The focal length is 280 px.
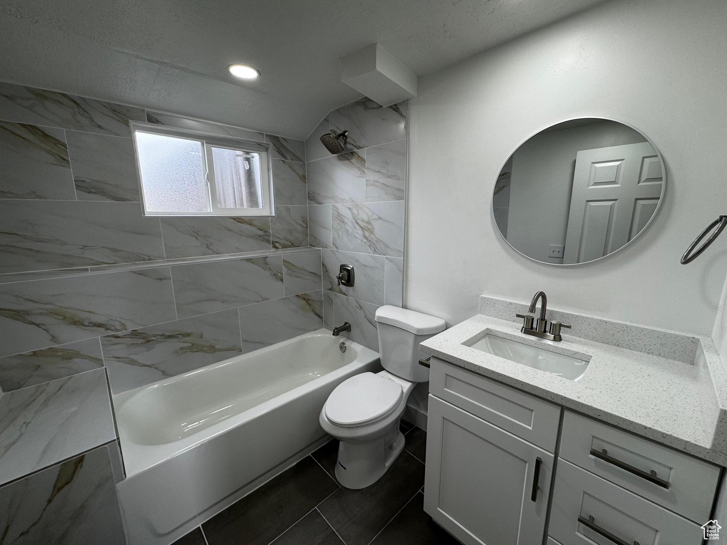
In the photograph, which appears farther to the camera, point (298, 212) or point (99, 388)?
point (298, 212)

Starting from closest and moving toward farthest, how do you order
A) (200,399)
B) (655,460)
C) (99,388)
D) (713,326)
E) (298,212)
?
(655,460)
(713,326)
(99,388)
(200,399)
(298,212)

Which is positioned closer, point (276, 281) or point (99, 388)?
point (99, 388)

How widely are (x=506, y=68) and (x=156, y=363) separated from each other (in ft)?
8.53

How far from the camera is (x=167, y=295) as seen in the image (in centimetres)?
180

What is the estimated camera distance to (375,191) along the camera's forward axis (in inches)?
77.5

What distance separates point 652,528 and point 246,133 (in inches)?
111

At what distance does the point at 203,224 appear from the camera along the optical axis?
6.61 feet

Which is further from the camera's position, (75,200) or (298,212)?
(298,212)

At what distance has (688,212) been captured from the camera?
1.01 m

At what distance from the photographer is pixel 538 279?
1363mm

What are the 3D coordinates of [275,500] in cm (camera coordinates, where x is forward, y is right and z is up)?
(149, -46, -120)

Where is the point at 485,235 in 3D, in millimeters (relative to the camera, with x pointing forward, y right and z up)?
(1515, 657, 198)

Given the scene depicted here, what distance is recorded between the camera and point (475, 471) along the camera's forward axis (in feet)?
3.65

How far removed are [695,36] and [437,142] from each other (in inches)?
38.3

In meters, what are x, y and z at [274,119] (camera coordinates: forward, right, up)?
(2.11, -0.67, 1.15)

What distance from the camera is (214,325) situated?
2018mm

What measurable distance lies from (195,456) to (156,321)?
89 centimetres

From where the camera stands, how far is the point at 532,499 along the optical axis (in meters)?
0.96

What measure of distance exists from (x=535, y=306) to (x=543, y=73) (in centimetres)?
105

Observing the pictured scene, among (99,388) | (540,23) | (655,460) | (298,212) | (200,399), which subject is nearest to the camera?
(655,460)

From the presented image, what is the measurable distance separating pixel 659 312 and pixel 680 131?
0.66 m

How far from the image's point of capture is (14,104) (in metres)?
1.44
